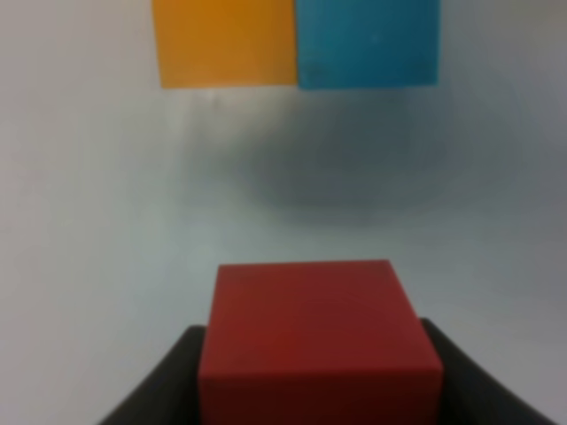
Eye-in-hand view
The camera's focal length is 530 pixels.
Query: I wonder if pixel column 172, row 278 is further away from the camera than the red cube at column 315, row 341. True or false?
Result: true
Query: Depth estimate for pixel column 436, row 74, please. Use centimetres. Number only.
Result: 18.1
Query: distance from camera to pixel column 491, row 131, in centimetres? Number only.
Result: 18.6
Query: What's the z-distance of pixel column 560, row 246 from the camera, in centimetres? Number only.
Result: 19.6
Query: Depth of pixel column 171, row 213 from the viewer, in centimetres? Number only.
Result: 20.2
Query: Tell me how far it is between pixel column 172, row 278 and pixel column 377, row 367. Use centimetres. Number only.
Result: 12.9
